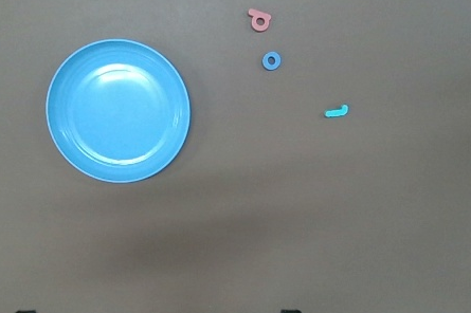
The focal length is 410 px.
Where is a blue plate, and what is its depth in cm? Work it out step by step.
Position in the image: (118, 104)
Edges: (118, 39), (118, 182)
Apparent size = 182 − 39 = 143 px
True size ≈ 19.7 cm
Distance from the camera = focal length × true size / apparent size = 410 × 19.7 / 143 = 56.5 cm
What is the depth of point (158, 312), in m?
0.650
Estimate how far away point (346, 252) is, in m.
0.635
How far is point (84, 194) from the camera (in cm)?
61.1
